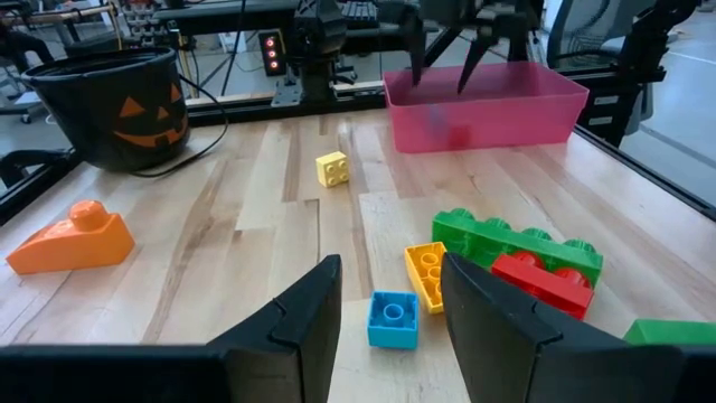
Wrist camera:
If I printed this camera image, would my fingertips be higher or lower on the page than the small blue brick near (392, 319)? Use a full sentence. The fingertips are higher in the camera image.
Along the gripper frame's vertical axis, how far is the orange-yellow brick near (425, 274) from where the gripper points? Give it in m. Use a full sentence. The TCP, moving up or down in the tool frame to center on the orange-yellow brick near (425, 274), needs to go 0.085 m down.
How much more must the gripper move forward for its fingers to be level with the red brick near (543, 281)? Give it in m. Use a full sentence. The along-axis distance from the fingertips to the red brick near (543, 281) works out to 0.112 m.
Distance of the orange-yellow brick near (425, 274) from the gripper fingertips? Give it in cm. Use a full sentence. The orange-yellow brick near (425, 274) is located 16.7 cm from the end effector's fingertips.
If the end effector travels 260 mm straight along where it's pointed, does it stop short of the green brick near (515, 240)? no
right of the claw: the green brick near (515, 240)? yes
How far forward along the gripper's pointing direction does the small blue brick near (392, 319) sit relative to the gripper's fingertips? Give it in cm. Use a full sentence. Ignoring sideways offset, the small blue brick near (392, 319) is ahead of the fingertips along the gripper's axis by 9.7 cm.
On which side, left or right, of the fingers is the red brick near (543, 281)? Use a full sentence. The red brick near (543, 281) lies to the gripper's right.
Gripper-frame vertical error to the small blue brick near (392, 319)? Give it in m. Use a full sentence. The up/down offset of the small blue brick near (392, 319) from the tool axis, in the end effector's frame, is 0.093 m down.
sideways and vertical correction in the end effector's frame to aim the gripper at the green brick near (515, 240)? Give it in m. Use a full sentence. To line the gripper up with the green brick near (515, 240) in its own frame, it should move 0.107 m right and 0.064 m down.
